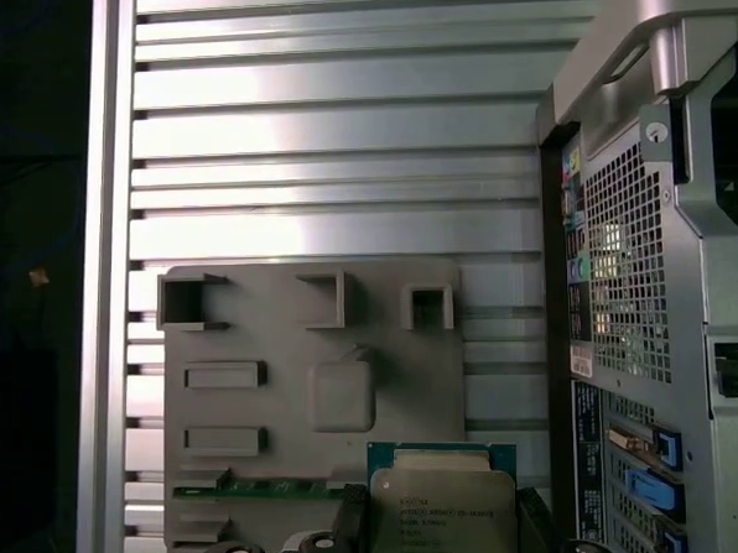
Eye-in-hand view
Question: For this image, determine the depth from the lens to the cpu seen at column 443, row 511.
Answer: 121 millimeters

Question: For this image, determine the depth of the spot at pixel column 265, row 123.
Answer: 374 millimeters

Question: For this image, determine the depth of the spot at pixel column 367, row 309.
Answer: 351 millimeters

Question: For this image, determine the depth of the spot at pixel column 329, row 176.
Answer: 367 millimeters

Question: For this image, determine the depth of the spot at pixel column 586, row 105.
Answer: 276 millimeters

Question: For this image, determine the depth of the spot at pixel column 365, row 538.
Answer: 119 millimeters

